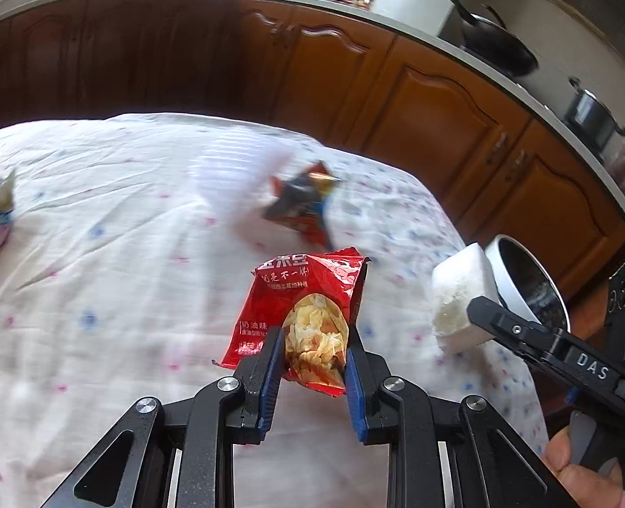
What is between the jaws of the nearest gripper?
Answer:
A shiny snack packet is between the gripper's jaws.
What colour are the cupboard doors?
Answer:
The cupboard doors are brown.
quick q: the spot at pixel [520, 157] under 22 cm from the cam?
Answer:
no
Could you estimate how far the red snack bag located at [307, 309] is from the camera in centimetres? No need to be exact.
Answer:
approx. 12 cm
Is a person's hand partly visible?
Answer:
Yes, part of a hand is visible at the lower right.
